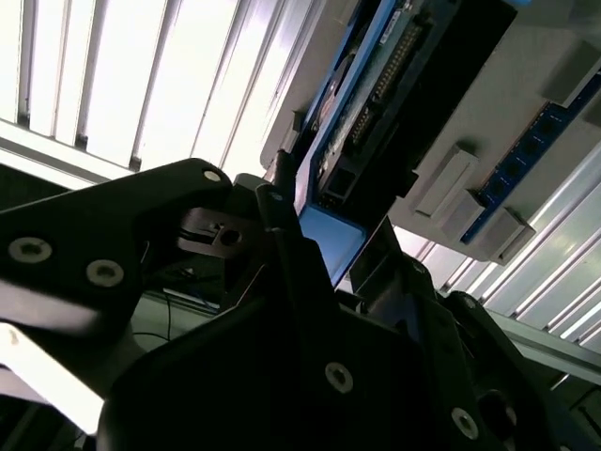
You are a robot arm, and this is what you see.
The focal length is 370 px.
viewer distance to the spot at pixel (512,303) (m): 0.337
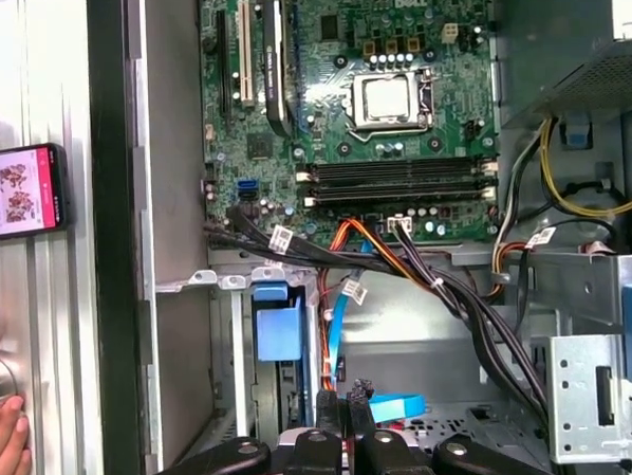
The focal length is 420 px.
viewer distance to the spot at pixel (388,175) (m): 0.344
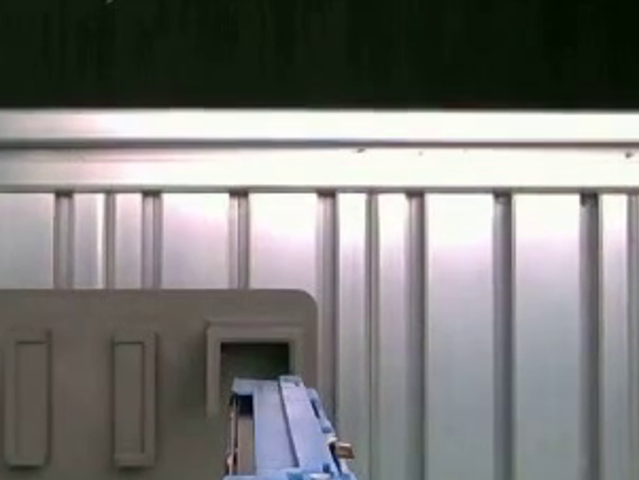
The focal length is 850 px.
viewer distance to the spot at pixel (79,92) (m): 1.123
